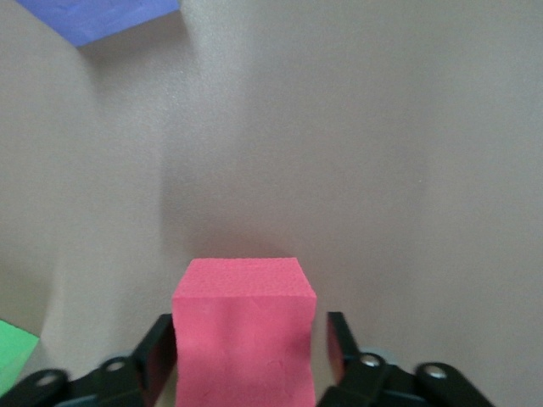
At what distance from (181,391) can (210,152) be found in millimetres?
117

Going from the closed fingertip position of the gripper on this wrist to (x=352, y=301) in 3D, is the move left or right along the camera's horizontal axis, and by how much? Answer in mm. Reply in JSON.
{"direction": "right", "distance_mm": 59}

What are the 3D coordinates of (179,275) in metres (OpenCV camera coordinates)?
(-0.054, 0.040, 0.187)

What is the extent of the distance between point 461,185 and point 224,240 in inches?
5.74

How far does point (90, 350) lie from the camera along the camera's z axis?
0.612ft

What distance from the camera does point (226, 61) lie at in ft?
0.589

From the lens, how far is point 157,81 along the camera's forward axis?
0.178 m

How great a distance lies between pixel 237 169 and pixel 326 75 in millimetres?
73

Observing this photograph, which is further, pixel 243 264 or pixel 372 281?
pixel 372 281

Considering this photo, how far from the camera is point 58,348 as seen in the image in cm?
18.5

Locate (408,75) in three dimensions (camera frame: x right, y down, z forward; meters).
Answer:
(0.078, -0.074, 0.188)

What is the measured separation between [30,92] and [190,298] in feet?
0.473

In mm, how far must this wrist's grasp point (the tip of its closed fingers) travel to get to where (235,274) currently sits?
27

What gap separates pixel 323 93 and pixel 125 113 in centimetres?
11.0

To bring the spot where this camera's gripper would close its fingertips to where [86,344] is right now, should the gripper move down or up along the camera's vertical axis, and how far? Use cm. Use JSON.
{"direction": "down", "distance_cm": 2.0}

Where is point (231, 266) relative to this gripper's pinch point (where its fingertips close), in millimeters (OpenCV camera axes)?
(-11, -27, 9)

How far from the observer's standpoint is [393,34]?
185 millimetres

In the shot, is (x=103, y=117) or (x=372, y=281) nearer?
(x=103, y=117)

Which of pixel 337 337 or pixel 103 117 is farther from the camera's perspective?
pixel 103 117

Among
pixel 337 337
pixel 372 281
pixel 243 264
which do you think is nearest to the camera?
pixel 337 337

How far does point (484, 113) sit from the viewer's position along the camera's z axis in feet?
0.634

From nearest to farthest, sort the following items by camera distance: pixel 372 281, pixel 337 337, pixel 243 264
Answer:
1. pixel 337 337
2. pixel 243 264
3. pixel 372 281

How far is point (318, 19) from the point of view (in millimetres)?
181

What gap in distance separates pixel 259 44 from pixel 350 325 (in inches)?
6.79

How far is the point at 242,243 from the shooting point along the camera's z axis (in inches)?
7.49

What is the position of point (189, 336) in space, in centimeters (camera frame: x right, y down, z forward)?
(-3.3, 5.2, 13.0)

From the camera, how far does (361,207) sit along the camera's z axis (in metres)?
0.194
